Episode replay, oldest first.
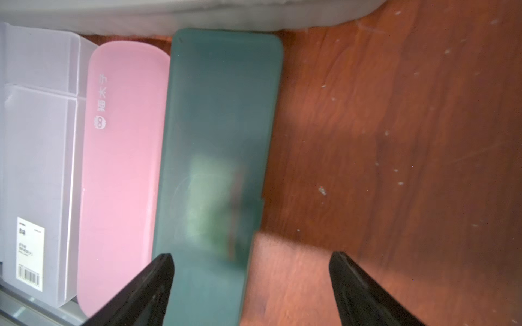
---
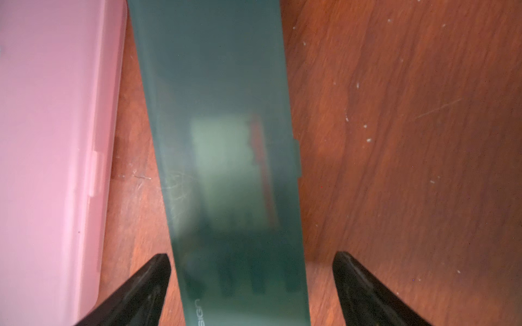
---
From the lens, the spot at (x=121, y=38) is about 10.4 cm away.
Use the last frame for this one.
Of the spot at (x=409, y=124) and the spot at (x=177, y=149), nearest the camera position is the spot at (x=177, y=149).
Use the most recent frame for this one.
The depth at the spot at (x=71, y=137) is 11.0 cm.
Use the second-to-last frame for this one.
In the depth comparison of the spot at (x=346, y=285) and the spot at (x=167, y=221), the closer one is the spot at (x=346, y=285).
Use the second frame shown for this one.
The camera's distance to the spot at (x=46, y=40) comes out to 10.3 cm.
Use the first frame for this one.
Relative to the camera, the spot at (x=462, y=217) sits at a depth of 11.6 cm.
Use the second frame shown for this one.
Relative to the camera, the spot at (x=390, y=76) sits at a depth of 10.9 cm.
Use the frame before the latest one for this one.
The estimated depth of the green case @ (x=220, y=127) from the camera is 11.1 cm.
